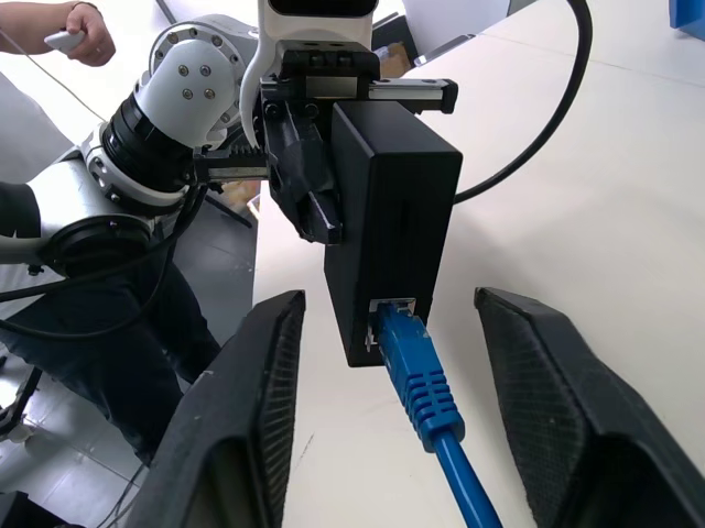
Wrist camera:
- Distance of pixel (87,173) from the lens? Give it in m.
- I'd say 0.258 meters.
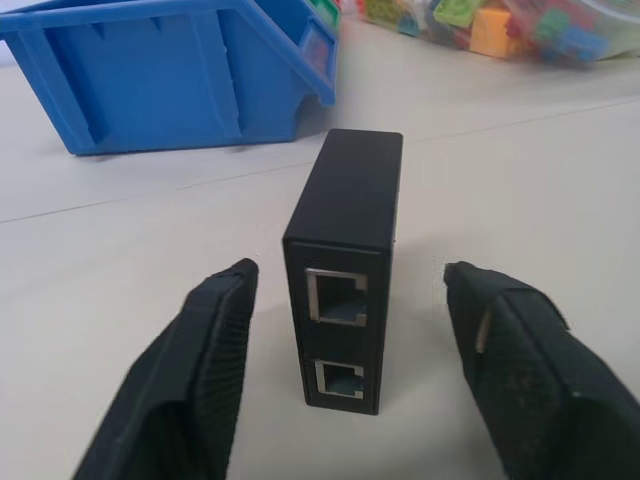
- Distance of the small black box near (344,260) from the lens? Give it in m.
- I'd say 0.078 meters.
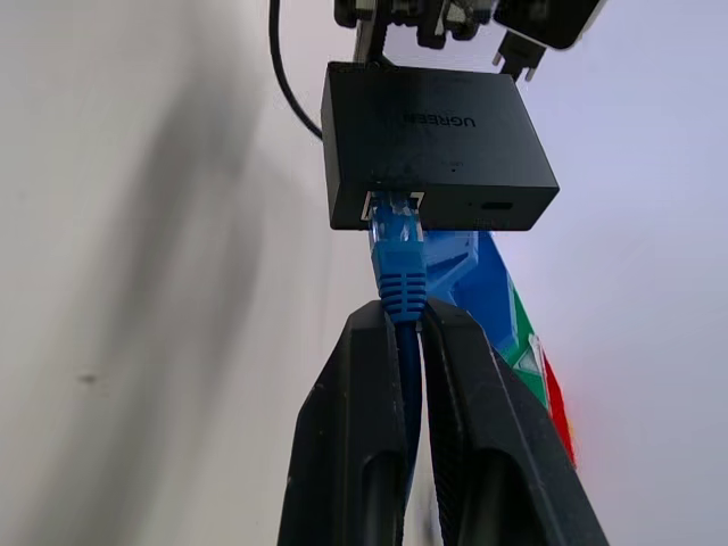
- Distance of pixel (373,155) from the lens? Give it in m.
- I'd say 0.122 meters.
